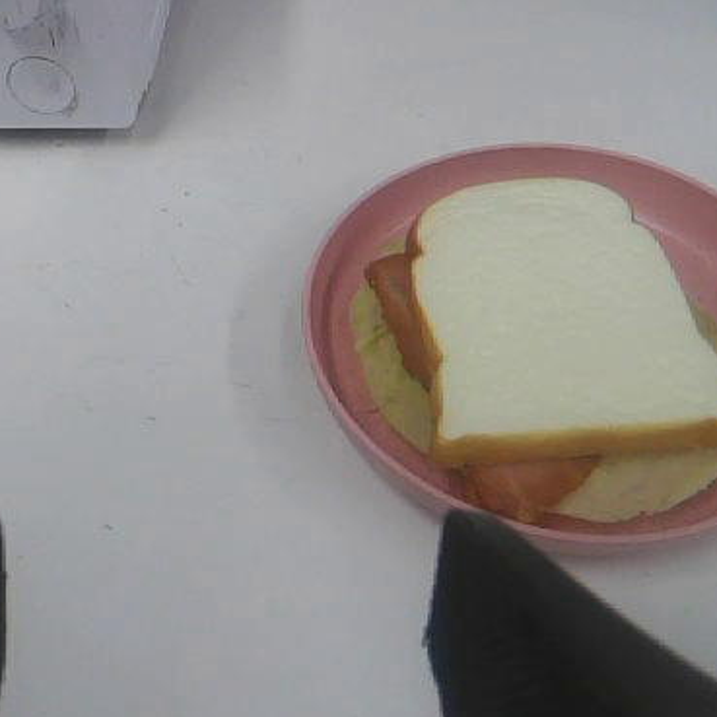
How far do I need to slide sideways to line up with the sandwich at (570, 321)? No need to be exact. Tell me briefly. 141 mm to the right, more or less.
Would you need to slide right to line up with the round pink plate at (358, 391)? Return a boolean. True
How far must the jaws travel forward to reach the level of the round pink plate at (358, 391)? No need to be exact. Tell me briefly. 269 mm or so.
